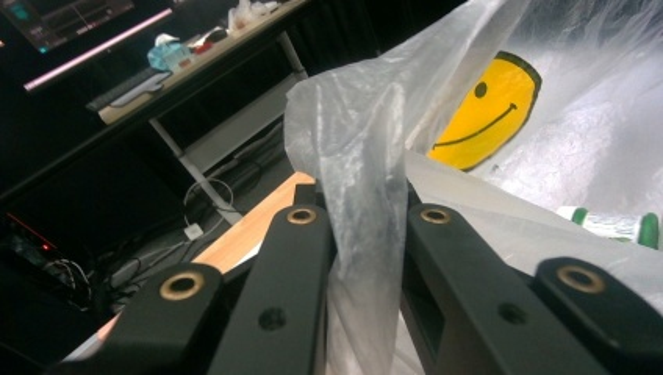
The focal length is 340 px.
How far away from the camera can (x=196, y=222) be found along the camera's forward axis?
1716 mm

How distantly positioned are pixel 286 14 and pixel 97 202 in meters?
1.244

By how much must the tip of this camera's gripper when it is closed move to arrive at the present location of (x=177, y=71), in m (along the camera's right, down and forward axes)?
(-0.517, -0.384, 1.012)

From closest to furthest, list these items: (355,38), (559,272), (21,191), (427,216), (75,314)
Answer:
(559,272) → (427,216) → (21,191) → (75,314) → (355,38)

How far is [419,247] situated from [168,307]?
0.162 ft

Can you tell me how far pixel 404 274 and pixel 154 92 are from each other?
113.5cm

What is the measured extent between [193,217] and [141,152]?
416mm

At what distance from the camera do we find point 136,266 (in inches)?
66.46

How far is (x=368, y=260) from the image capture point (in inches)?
3.29

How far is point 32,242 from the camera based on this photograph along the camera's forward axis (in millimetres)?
1471

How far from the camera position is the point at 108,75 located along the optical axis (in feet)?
4.689

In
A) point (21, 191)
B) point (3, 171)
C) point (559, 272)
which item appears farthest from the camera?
point (3, 171)

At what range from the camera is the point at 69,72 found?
1.214 meters

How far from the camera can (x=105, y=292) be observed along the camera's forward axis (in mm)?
1566

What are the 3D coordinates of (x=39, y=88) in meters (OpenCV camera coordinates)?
(-1.018, -0.348, 1.173)

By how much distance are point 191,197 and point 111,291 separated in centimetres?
57.3

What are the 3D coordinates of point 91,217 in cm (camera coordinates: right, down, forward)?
(-116.7, 14.5, 163.3)

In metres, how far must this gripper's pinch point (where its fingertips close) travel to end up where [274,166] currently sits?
1.838

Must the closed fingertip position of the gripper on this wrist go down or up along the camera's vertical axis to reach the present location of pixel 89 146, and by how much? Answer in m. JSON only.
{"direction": "up", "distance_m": 0.104}

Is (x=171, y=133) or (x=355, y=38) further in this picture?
(x=355, y=38)

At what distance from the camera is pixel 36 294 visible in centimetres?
117.1

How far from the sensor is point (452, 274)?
0.202ft

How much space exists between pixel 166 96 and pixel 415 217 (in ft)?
3.387

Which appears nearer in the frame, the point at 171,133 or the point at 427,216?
the point at 427,216

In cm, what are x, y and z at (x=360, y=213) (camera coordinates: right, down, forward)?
(0.7, 0.6, 8.7)

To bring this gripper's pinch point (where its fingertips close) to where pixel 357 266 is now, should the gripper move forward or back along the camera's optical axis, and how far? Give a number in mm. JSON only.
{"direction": "back", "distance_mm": 25}

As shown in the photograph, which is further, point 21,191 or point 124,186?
point 124,186
